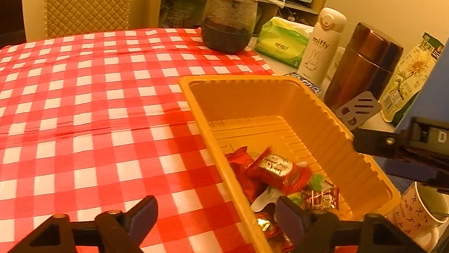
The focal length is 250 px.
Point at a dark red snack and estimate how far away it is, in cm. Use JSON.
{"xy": [271, 168], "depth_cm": 25.6}
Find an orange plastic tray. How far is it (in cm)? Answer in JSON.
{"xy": [260, 112], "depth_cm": 40.5}
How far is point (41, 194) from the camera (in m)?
0.23
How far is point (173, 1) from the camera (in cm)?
123.0
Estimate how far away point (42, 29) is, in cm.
104.5
